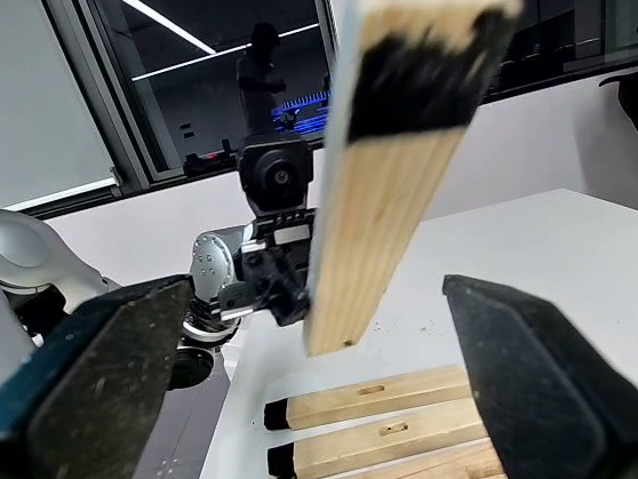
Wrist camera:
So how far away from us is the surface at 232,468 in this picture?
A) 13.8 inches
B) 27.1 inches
A
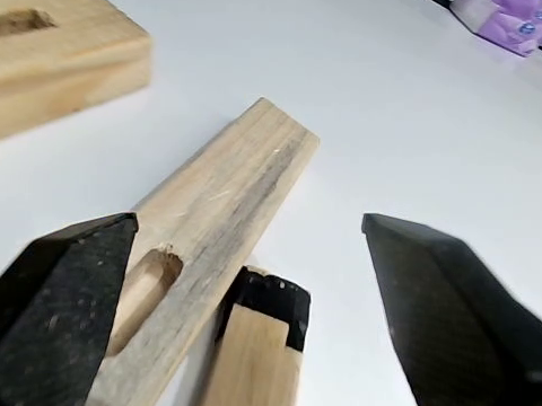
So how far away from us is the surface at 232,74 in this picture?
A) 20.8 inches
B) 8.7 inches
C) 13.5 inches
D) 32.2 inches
B
